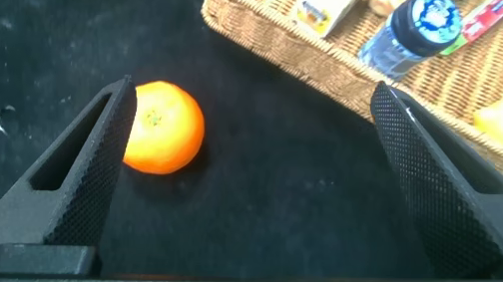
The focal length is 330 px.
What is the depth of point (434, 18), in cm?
24.3
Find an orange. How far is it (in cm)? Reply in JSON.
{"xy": [168, 128], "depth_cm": 24.2}
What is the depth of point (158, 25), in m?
0.33
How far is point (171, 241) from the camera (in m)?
0.26
